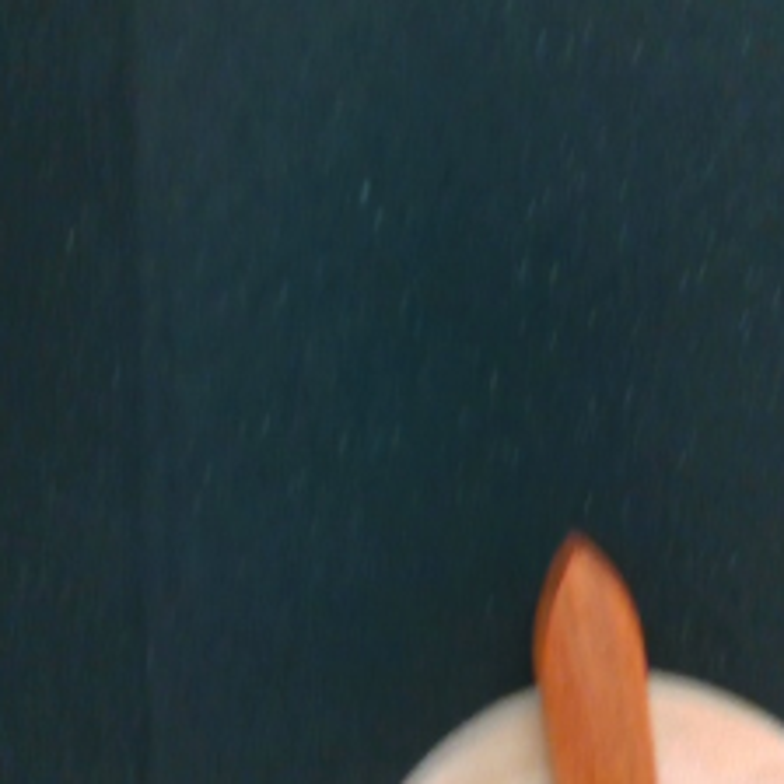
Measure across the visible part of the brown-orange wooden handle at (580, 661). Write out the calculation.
Real span ~ 1.8 cm
Endpoints: (537, 665), (645, 657)
Span in the image = sqrt((645 - 537)**2 + (665 - 657)**2) = 108 px
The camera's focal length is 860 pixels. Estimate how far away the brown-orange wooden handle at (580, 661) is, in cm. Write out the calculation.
Depth = focal length * real span / span in the image = 860 * 1.8 / 108 = 14.3 cm
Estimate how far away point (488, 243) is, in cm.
15.7
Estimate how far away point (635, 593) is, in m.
0.160
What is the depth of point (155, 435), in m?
0.158
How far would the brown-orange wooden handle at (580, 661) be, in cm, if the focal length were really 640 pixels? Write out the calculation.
Depth = focal length * real span / span in the image = 640 * 1.8 / 108 = 10.7 cm
